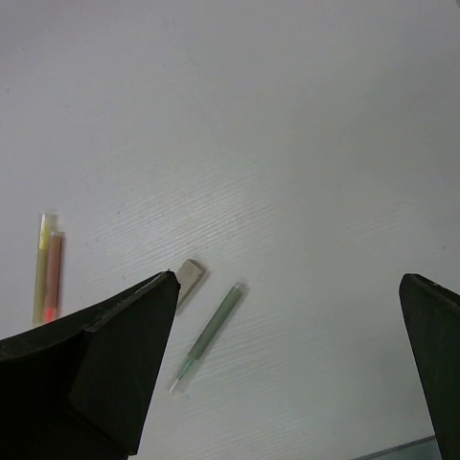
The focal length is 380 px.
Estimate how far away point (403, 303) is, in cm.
14.4
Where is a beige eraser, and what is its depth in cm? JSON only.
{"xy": [190, 273], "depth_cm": 35.5}
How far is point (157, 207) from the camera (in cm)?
37.9
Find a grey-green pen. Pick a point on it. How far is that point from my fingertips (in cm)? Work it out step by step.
Where the fingertips would meet: pixel (286, 281), depth ≈ 14.9 cm
Grey-green pen: pixel (186, 373), depth ≈ 35.2 cm
Forward = object depth - fingertip depth = 35.2 - 14.9 = 20.3 cm
Right of the fingertips ≈ -9.3 cm
Down from the fingertips ≈ 11.5 cm
Distance = √(forward² + right² + down²) = √(20.3² + (-9.3)² + 11.5²) = 25.1 cm
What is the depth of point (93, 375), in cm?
8.9
